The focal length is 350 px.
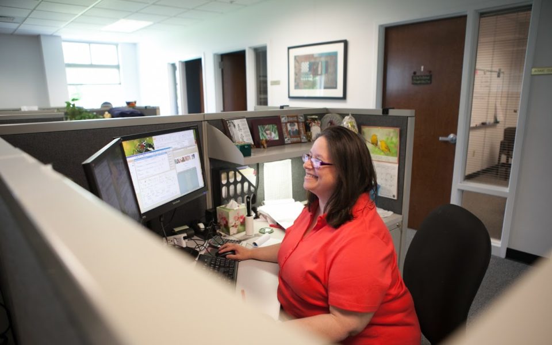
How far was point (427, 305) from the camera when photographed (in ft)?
3.69

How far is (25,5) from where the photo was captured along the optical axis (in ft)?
14.7

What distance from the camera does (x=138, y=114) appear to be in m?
3.98

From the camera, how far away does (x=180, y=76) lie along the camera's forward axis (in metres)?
6.22

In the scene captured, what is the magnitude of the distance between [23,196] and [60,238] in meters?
0.16

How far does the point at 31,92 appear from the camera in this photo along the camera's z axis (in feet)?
22.3

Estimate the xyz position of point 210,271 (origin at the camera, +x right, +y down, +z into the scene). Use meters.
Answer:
(-0.23, 0.35, 1.24)

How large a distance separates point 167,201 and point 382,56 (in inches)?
104

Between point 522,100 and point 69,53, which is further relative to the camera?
point 69,53

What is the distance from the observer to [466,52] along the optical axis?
104 inches

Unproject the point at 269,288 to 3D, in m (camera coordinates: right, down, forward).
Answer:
(-0.02, 0.41, 1.23)

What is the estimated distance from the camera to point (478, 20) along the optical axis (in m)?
2.61

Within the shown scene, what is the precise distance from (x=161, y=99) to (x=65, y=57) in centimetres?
214

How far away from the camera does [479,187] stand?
2709 mm

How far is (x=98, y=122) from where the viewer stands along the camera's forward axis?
1.31 meters

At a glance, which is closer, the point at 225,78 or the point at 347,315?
the point at 347,315

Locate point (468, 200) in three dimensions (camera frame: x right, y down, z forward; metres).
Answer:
(1.83, 0.27, 3.35)

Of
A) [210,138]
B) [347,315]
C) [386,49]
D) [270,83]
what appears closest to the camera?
[347,315]

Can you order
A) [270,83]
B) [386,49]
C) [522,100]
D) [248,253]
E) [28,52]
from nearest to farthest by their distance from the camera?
[248,253] → [522,100] → [386,49] → [270,83] → [28,52]

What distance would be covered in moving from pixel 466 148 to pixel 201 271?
2.98m

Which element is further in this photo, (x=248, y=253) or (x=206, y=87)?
(x=206, y=87)

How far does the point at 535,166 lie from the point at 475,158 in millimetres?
404

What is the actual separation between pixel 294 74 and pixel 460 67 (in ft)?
6.03
